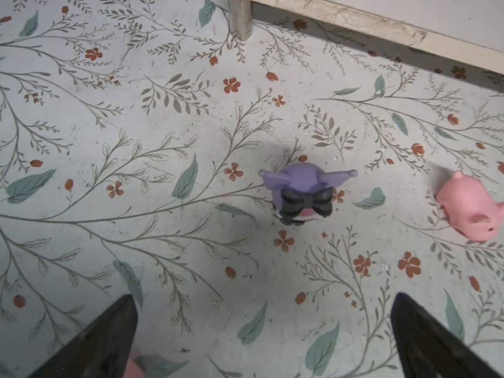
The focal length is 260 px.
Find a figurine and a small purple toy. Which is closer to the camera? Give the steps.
Figurine: pixel (475, 215), depth ≈ 18.2 cm
Small purple toy: pixel (302, 186), depth ≈ 14.8 cm
Compare the depths: 14.8 < 18.2
Answer: small purple toy
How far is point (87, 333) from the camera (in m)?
0.07
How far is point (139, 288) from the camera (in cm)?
16.6
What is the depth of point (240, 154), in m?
0.21
